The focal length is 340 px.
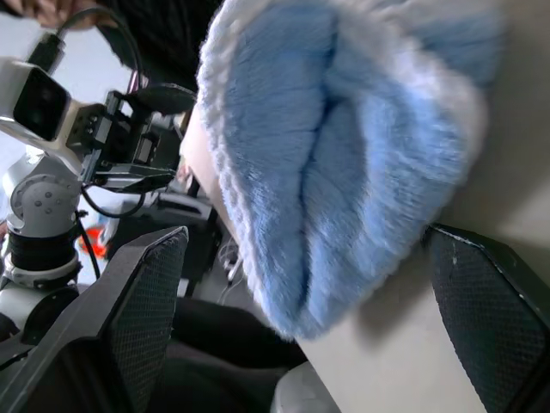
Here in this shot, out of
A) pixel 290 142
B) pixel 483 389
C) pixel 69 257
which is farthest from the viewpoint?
pixel 69 257

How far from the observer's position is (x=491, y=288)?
0.068 meters

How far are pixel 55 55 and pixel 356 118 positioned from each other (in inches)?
10.20

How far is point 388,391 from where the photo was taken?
11.1cm

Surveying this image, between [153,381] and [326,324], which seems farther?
[326,324]

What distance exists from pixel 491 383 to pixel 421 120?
57 mm

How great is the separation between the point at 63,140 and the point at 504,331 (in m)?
0.273

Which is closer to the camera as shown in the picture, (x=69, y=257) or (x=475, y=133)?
(x=475, y=133)

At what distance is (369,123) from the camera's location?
0.088m

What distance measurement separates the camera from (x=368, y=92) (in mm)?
87

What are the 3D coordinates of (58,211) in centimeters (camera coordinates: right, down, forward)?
(-20.1, 0.5, 31.7)

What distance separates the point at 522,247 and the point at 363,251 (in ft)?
0.129

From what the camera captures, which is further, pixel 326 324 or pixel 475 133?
pixel 326 324

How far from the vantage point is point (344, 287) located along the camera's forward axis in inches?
3.91

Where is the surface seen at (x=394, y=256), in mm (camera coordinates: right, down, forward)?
(33, 14, 91)

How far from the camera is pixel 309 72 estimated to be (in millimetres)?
92

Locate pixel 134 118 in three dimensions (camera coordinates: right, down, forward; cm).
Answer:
(-10.6, -6.8, 26.1)

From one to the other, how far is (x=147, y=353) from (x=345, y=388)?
0.288 ft

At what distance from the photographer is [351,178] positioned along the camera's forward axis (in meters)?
0.094

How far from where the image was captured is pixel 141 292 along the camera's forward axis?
6.9cm

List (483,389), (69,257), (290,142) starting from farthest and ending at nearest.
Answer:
(69,257) > (290,142) > (483,389)

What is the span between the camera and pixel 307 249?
104 millimetres
